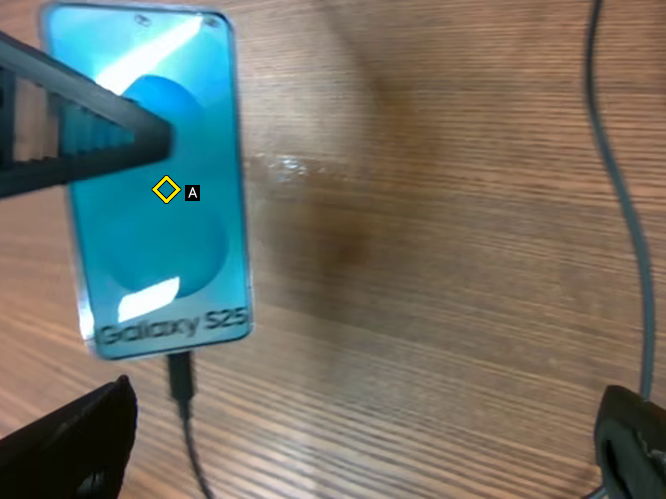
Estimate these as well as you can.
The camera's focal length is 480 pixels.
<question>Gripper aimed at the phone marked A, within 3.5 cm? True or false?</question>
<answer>False.</answer>
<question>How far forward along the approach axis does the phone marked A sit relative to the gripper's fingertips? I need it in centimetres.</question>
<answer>11.3</answer>
